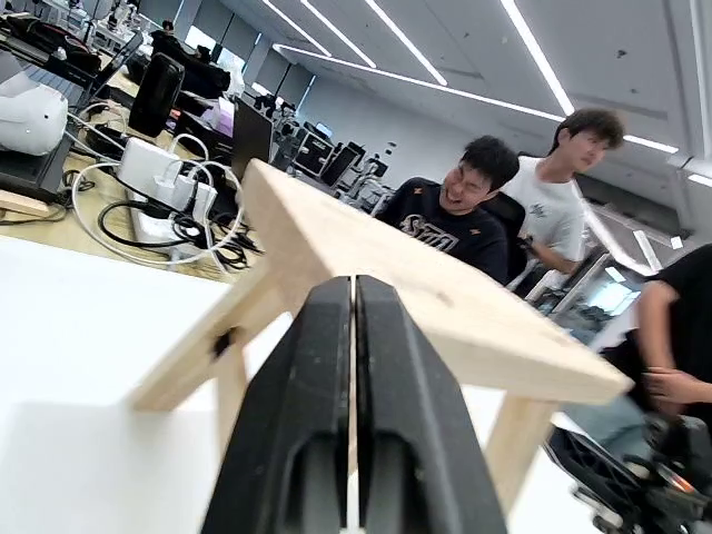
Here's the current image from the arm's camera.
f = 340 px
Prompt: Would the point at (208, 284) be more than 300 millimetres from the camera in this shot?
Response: yep

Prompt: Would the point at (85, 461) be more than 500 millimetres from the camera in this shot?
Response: nope

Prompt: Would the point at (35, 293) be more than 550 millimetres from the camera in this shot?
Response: nope

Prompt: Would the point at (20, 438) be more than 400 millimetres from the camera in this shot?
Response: nope

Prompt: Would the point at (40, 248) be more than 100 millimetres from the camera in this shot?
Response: yep

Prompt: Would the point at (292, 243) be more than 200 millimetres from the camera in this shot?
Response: nope

